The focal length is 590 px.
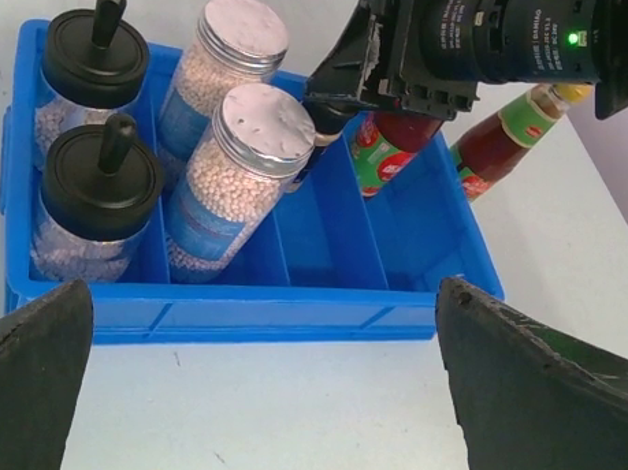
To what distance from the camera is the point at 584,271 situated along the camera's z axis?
0.682 meters

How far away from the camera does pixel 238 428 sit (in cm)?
38.9

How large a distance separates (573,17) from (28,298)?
0.957 feet

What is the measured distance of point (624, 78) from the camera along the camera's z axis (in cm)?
28.4

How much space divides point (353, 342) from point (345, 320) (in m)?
0.052

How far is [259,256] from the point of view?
1.377ft

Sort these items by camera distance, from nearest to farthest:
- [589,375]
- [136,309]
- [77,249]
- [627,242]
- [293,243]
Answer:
[589,375] < [77,249] < [136,309] < [293,243] < [627,242]

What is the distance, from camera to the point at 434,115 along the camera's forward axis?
38.4 centimetres

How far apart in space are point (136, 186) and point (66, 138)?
45 millimetres

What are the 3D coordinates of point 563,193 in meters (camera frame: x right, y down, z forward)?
(0.305, -0.052, 0.746)

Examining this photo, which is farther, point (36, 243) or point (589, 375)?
point (36, 243)

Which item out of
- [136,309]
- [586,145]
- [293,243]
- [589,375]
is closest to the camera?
[589,375]

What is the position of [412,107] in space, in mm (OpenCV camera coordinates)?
(60, -79, 368)

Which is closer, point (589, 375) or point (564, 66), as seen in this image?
point (589, 375)

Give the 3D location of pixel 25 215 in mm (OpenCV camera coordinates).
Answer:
(-153, -10, 299)

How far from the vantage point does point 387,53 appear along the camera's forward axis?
0.368 metres

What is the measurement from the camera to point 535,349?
0.101 meters

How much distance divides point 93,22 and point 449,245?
317 millimetres

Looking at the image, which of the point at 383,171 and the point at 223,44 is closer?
the point at 223,44

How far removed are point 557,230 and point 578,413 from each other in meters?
0.656

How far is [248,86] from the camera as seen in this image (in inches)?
12.98

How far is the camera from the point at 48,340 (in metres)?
0.115

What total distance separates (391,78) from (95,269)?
208 millimetres
